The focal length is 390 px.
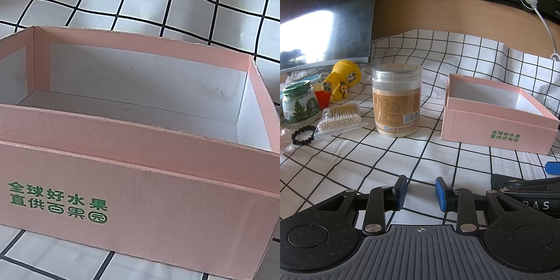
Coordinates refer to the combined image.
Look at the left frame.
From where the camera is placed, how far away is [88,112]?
345 millimetres

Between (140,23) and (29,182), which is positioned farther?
(140,23)

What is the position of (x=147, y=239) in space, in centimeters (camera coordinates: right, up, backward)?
(0.4, -4.8, -18.8)

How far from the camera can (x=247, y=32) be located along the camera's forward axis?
0.359 meters

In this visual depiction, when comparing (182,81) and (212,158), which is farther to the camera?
(182,81)

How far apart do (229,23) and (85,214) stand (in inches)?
10.28

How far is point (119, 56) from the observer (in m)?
0.350

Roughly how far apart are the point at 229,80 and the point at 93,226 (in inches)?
8.20

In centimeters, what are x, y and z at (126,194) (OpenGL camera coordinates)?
(-0.6, -2.5, -17.9)

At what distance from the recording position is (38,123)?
0.566ft

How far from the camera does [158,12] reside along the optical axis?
0.365 meters

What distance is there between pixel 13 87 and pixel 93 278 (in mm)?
209

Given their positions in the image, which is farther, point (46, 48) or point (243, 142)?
point (46, 48)

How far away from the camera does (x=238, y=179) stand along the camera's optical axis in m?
0.168

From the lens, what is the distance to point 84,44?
350 millimetres

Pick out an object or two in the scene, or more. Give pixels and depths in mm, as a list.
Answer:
- pink box [85, 190]: 182 mm

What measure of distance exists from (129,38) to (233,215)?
0.707 feet

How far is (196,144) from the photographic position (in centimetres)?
16.4
